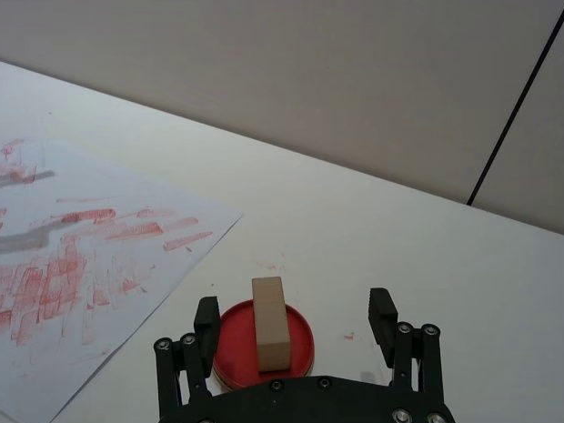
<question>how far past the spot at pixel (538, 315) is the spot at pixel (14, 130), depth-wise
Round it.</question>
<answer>About 13 cm</answer>
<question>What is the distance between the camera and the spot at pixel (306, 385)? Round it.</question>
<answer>About 11 cm</answer>
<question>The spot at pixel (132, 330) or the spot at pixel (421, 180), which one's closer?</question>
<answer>The spot at pixel (132, 330)</answer>
